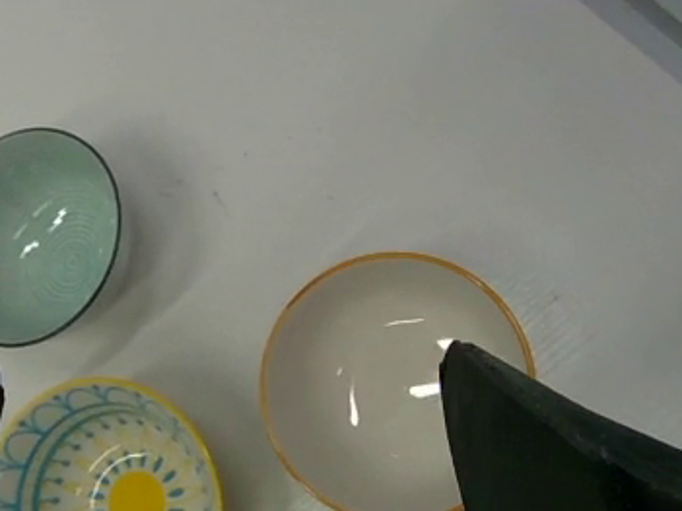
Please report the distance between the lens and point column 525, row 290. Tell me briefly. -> Roughly 0.364 m from the viewpoint.
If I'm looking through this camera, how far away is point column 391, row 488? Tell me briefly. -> Roughly 0.352 m from the viewpoint.
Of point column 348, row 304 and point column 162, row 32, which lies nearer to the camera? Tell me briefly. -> Point column 348, row 304, I think.
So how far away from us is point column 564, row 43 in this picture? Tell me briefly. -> 0.390 m, roughly.
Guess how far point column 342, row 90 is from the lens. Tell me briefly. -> Around 0.407 m.
